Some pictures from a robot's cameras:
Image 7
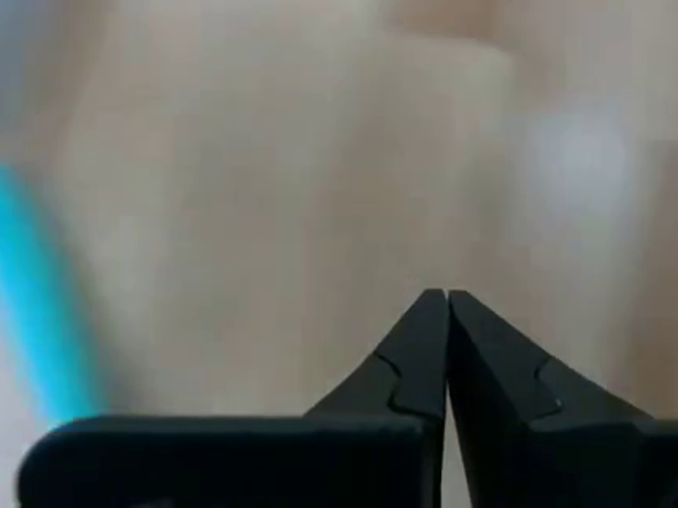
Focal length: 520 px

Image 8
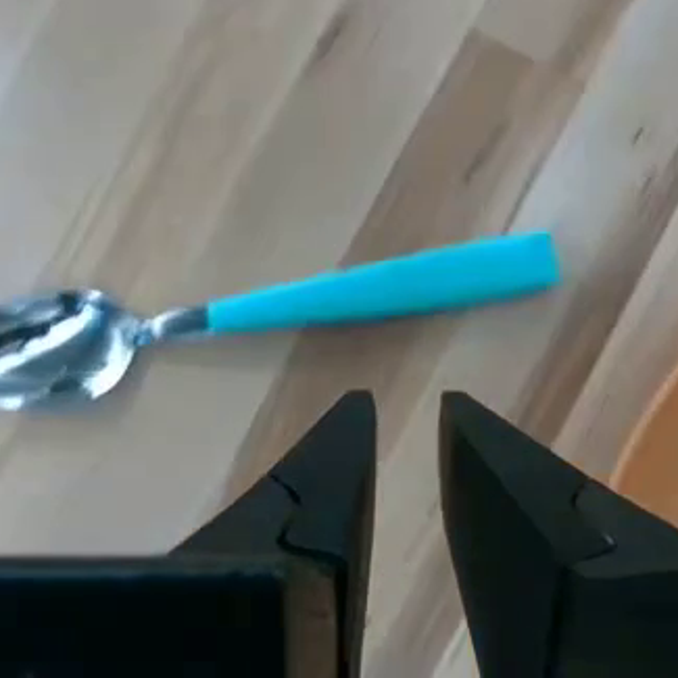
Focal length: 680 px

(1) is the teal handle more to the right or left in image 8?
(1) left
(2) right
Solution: (2) right
